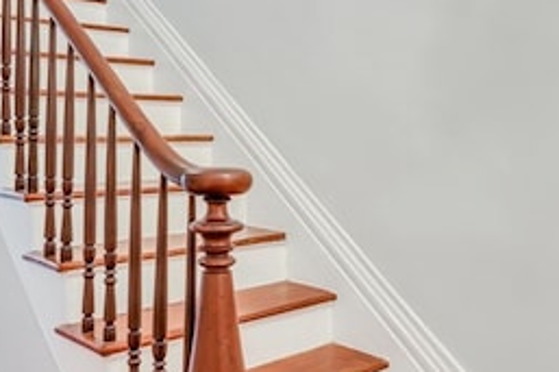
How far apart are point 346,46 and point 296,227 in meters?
0.69

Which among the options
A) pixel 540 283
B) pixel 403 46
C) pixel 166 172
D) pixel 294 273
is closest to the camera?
pixel 166 172

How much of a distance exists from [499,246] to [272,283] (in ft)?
2.93

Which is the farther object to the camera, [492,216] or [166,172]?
[492,216]

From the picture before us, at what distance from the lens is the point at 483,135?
1.90 m

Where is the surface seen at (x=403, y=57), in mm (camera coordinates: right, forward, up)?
(408, 2112, 420)

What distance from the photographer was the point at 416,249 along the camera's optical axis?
2108 mm

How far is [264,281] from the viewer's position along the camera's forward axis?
8.05 feet

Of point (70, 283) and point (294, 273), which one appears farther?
point (294, 273)

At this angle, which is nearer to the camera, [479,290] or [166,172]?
[166,172]

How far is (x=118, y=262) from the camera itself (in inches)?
83.6

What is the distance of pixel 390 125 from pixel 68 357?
47.0 inches

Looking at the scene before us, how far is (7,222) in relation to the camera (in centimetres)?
230

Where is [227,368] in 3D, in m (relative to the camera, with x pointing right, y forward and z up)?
(-0.10, 1.32, -0.35)

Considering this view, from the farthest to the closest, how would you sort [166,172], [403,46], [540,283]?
[403,46] > [540,283] > [166,172]

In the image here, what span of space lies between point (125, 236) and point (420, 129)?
43.7 inches

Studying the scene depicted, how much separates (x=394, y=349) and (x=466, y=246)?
1.41 ft

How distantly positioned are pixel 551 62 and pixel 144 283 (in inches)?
55.6

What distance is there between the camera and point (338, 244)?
2.34 m

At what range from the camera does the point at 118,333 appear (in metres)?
1.88

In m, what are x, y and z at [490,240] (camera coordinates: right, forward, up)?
(0.62, 1.90, -0.16)

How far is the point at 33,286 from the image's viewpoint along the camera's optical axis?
2.14 meters

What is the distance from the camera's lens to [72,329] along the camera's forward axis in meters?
1.96
